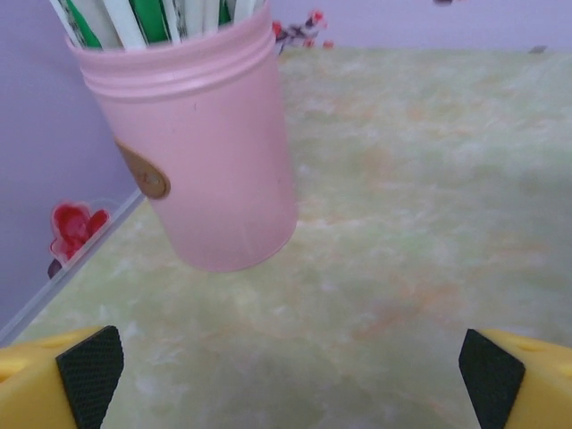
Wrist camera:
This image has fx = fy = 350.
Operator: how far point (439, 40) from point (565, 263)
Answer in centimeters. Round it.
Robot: ~39 cm
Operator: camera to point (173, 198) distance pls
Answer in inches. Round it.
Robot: Somewhere near 8 in.
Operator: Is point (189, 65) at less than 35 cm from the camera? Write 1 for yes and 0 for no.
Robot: 1
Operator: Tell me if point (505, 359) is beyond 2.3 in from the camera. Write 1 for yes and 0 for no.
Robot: 1
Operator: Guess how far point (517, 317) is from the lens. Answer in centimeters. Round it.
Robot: Estimated at 21 cm.
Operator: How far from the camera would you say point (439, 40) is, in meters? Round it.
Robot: 0.49 m from the camera.
